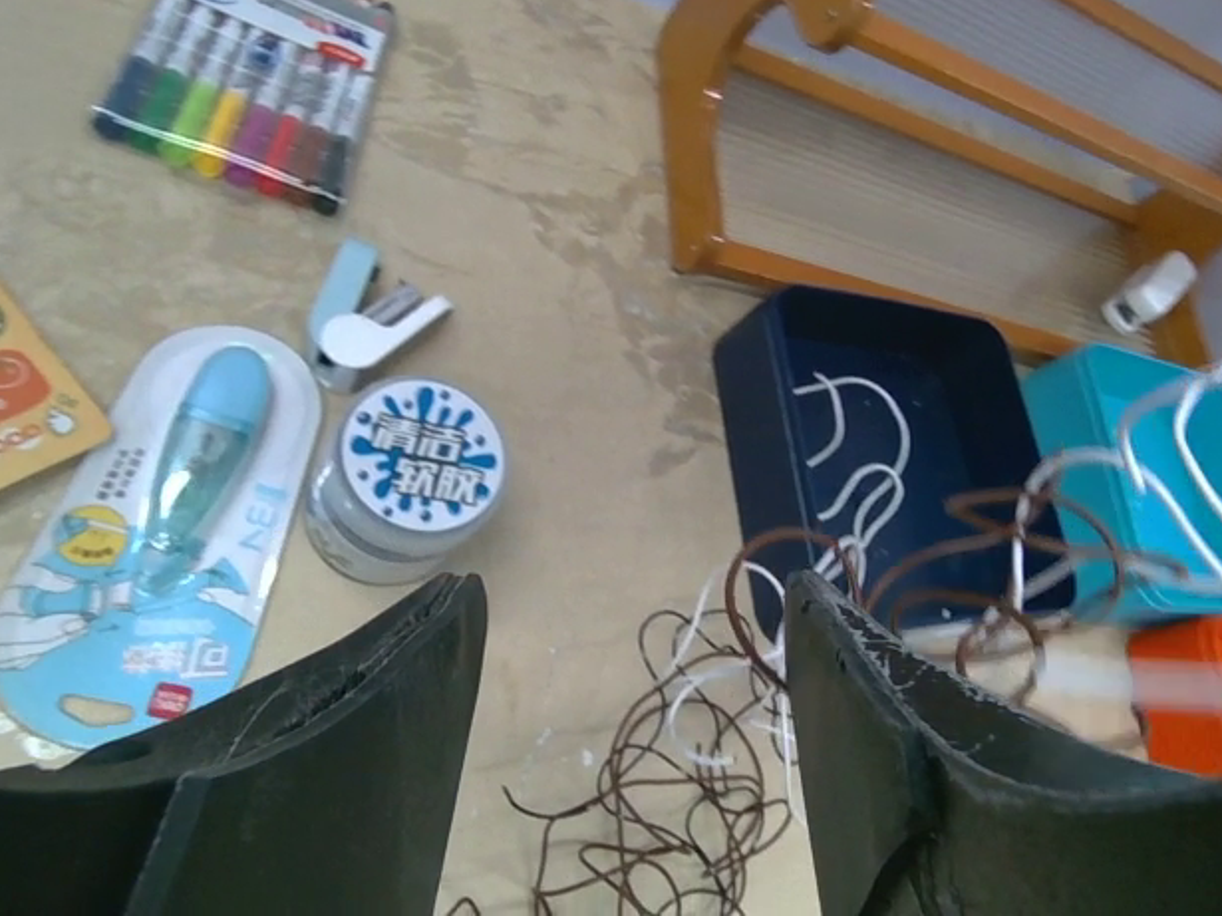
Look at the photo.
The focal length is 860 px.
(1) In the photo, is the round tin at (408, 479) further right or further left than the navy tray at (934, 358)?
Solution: left
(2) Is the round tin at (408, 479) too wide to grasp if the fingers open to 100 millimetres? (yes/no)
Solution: no
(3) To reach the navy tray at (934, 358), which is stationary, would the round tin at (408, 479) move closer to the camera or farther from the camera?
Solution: farther
